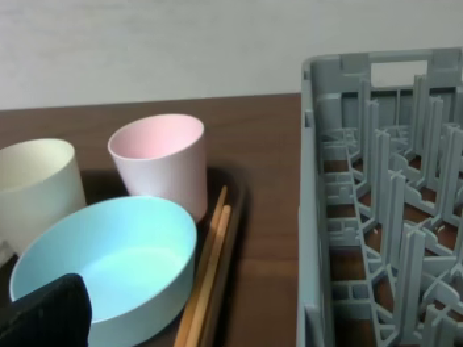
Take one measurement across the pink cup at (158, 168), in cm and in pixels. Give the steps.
Real size ≈ 6.6 cm
Edge pixels: (118, 170), (205, 167)
Apparent size = √((205 − 118)² + (170 − 167)²) = 87 px
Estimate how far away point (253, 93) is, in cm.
63.0
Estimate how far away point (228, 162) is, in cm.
47.1
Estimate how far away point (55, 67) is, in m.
0.619
